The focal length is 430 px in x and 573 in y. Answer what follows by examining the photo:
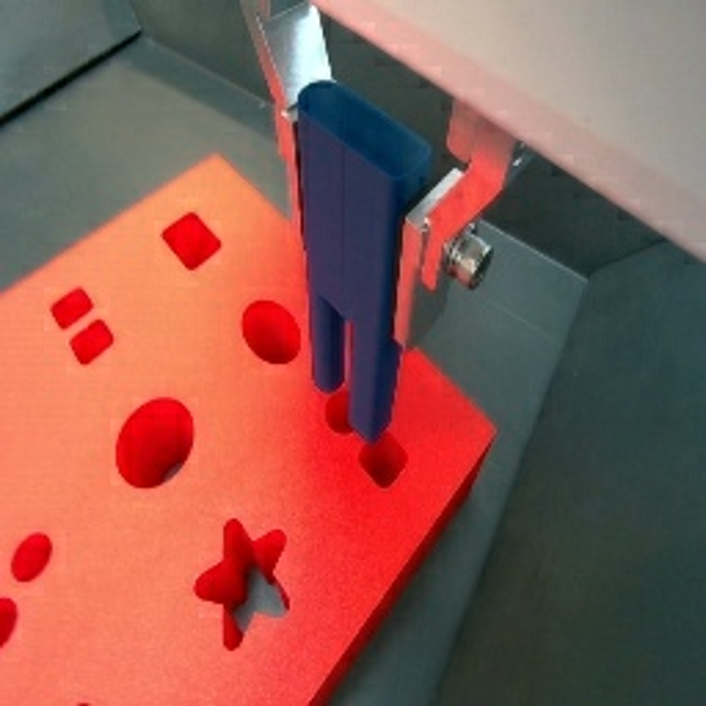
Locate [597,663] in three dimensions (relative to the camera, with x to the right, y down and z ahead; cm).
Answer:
(9.2, 8.5, 15.5)

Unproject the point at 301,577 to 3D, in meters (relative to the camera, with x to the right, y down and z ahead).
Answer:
(-0.017, 0.067, 0.171)

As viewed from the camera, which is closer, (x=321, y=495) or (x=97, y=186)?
(x=321, y=495)

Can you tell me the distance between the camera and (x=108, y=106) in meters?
0.41

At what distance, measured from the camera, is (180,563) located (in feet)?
0.57

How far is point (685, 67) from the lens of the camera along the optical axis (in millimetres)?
55

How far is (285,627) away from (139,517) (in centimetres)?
7.2

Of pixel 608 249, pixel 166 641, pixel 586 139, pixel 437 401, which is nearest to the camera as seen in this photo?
pixel 586 139

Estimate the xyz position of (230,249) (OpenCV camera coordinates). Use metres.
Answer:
(-0.067, -0.046, 0.253)

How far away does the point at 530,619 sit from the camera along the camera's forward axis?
0.18 metres

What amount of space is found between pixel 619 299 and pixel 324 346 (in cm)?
20.5

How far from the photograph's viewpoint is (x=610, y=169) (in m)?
0.07

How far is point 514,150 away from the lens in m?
0.09

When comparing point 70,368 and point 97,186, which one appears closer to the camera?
point 70,368

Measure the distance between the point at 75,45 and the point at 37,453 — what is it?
38.6cm

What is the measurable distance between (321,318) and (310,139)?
0.06 metres

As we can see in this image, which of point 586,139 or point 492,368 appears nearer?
point 586,139

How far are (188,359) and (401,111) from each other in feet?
0.74

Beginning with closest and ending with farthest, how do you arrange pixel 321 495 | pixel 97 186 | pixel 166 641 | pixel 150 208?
pixel 166 641 → pixel 321 495 → pixel 150 208 → pixel 97 186

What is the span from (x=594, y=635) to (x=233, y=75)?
0.44 m

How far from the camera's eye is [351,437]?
0.654 feet

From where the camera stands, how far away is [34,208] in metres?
0.34

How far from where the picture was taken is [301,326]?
22.8 centimetres
